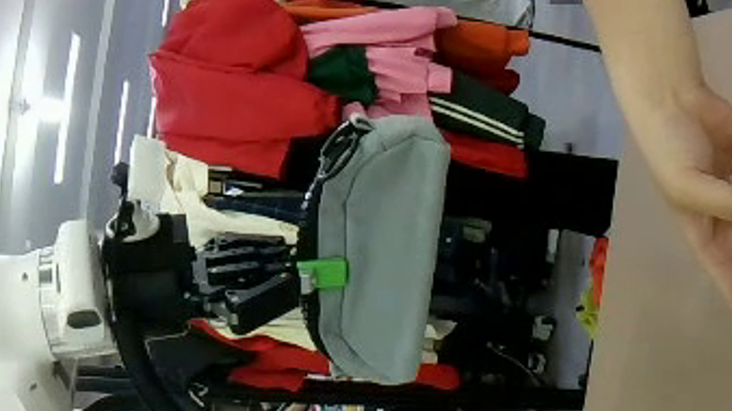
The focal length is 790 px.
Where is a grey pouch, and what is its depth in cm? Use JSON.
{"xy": [373, 213], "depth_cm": 58.4}
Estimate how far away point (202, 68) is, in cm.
179.3
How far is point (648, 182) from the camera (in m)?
0.881
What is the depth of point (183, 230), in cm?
58.0
